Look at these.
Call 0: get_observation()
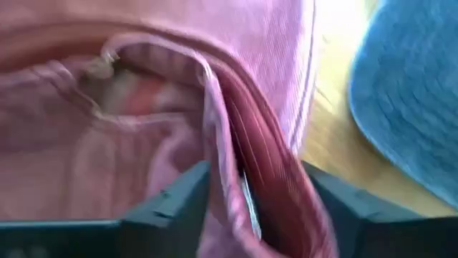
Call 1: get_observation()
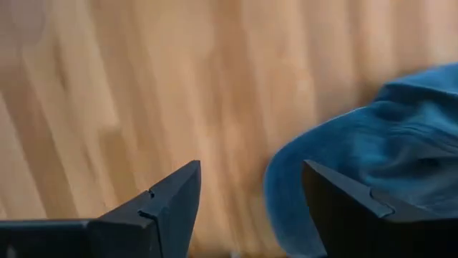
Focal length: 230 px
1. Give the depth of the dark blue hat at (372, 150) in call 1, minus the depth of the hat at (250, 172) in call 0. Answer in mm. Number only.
97
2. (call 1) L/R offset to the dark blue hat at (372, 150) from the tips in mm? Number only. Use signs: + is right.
112
